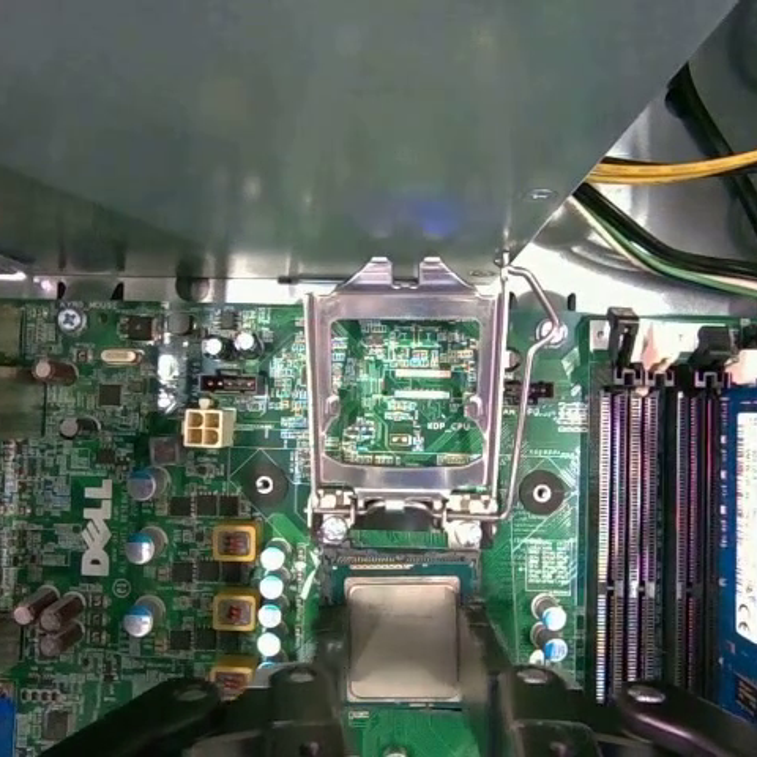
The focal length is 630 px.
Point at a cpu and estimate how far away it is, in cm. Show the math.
Pixel: (404, 639)
Opposite edges: (403, 576), (403, 702)
Size in the image = 702 - 576 = 126 px
Physical size ~ 3.4 cm
Distance = focal length * physical size / size in the image = 630 * 3.4 / 126 = 17.0 cm
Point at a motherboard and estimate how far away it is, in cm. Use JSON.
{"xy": [566, 551], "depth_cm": 17.0}
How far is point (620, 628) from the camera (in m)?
0.165
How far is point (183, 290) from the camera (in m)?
0.181
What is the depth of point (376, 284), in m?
0.147
